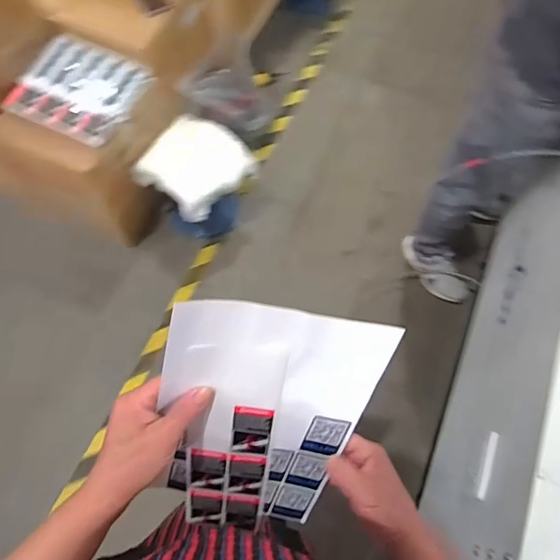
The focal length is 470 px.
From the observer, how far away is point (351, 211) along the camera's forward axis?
5.836 ft

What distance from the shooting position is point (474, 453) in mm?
850

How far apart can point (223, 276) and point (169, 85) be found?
63.6 cm

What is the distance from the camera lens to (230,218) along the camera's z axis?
1632mm

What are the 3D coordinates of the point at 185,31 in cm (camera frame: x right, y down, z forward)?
(-28.8, -75.5, 141.1)

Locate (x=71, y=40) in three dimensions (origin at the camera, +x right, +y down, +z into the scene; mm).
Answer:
(-603, -690, 1342)

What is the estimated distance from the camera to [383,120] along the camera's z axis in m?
2.053

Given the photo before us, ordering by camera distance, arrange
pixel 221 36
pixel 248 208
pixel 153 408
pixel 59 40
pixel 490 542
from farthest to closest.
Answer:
pixel 248 208, pixel 221 36, pixel 59 40, pixel 490 542, pixel 153 408

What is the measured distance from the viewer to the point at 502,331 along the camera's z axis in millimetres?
1015

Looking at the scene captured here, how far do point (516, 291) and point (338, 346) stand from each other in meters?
0.841

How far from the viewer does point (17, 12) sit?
1218mm

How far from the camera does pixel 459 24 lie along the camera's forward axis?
2.059 meters

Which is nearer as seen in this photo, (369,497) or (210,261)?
(369,497)

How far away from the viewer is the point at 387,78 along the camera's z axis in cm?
212.7

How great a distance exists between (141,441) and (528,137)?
1.049 meters

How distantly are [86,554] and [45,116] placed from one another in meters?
1.207

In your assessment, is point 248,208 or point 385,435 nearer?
point 385,435

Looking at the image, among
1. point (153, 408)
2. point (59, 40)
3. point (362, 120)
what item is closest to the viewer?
point (153, 408)

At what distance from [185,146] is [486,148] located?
2.748 feet

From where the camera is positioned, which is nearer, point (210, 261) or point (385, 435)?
point (385, 435)

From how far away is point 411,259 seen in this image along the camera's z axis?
1.605 metres

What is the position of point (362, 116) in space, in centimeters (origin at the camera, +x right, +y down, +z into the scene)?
(36.5, -72.6, 206.5)

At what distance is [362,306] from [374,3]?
1546 millimetres
